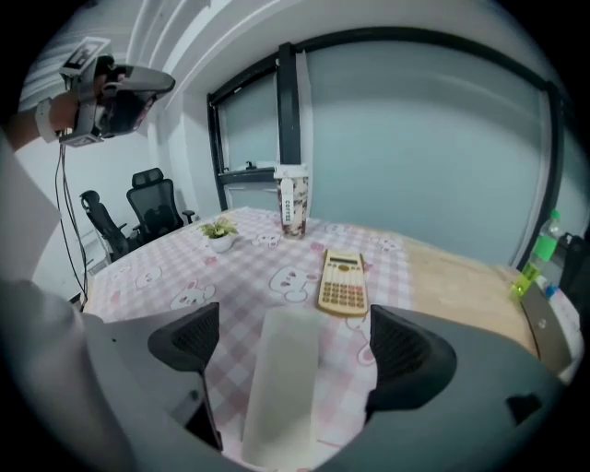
1. Find the distance between the spot at (x=247, y=237) and the camera. Answer in a sentence.
The z-distance from the camera to the spot at (x=247, y=237) is 15.9 inches.
2. whats closer to the camera the spot at (x=422, y=218) or the spot at (x=218, y=191)
Answer in a sentence.
From the camera's viewpoint, the closer of the spot at (x=422, y=218) and the spot at (x=218, y=191) is the spot at (x=422, y=218).
3. Please tell me the depth of the calculator at (x=343, y=282) as seen from the camera. Answer in a sentence.
The distance between the lens and the calculator at (x=343, y=282) is 8.4 inches.
